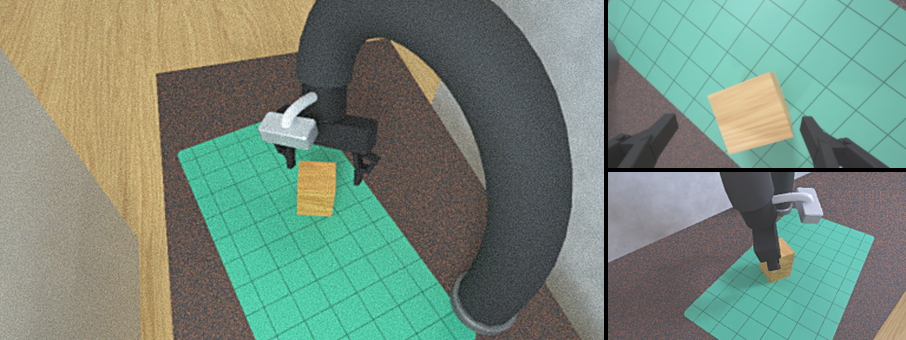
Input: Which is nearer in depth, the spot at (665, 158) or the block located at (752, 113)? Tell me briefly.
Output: The block located at (752, 113) is the nearer one.
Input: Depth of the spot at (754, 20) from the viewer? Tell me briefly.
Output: 19 cm, roughly.
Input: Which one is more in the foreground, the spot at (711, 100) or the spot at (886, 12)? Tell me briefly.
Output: The spot at (711, 100), I think.
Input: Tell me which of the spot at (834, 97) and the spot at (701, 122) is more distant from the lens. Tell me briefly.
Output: the spot at (701, 122)
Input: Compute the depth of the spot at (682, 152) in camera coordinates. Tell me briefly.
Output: About 23 cm.
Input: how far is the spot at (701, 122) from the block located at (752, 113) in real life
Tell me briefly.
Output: Best guess: 13 cm.
